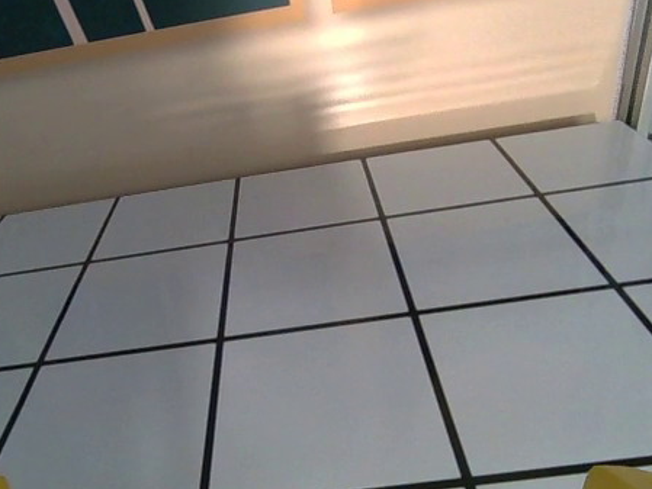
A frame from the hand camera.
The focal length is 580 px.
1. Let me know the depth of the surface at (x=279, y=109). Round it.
approx. 48 cm
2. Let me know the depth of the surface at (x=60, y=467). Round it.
approx. 23 cm
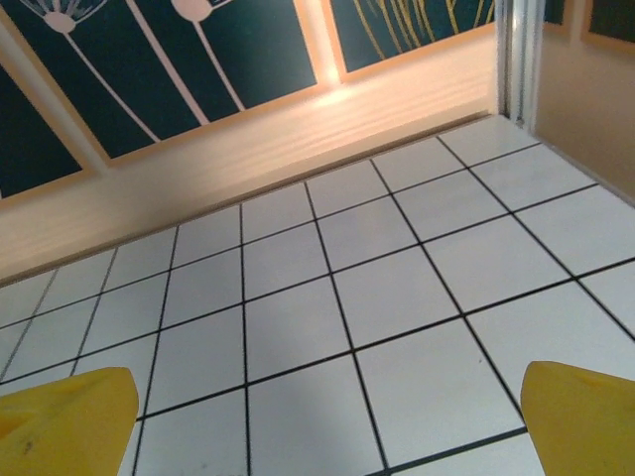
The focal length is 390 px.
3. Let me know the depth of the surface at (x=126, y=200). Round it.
approx. 59 cm
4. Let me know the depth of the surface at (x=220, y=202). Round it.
approx. 61 cm
